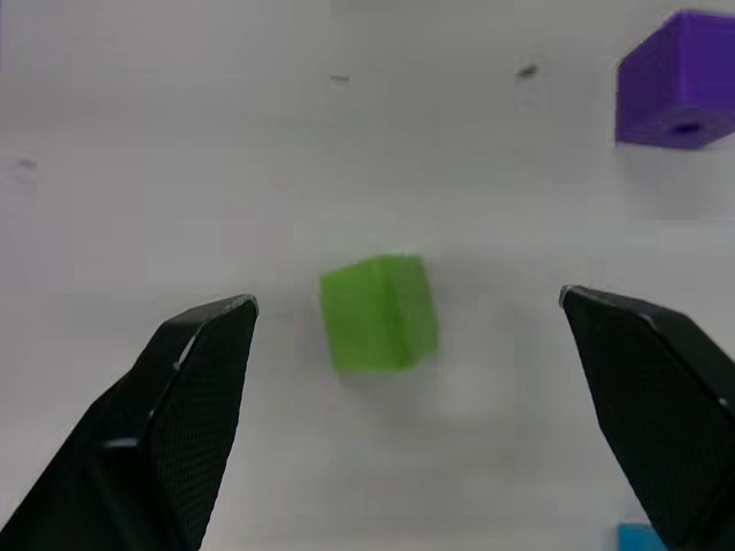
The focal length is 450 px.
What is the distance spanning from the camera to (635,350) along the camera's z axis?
0.074 meters

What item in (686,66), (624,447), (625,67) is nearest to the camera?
(624,447)

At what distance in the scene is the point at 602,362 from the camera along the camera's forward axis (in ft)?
0.281

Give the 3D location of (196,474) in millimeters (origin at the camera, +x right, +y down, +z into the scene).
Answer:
(-26, 31, 68)

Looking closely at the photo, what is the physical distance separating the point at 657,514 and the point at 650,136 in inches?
4.69

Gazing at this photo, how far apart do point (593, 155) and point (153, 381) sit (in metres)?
0.146

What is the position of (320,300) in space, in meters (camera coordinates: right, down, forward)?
(-0.014, 0.009, 0.135)

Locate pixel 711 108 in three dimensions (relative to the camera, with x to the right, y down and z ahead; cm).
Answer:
(9.7, -4.6, 12.5)

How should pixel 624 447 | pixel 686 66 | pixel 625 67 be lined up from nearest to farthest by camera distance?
pixel 624 447
pixel 686 66
pixel 625 67

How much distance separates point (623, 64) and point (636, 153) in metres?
0.030

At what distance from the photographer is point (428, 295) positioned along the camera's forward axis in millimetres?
139

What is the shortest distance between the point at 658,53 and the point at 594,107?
0.89 inches

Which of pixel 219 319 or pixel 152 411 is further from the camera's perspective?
pixel 219 319

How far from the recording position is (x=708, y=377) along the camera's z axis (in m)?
0.061

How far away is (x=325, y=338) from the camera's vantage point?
134 millimetres

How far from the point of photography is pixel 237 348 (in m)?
0.089

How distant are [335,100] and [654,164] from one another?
0.108 m

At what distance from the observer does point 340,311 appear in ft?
0.419

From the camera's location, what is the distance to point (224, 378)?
0.081 metres

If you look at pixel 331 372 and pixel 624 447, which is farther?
pixel 331 372

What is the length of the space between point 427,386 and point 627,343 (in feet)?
0.223

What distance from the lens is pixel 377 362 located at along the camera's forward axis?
0.385 ft
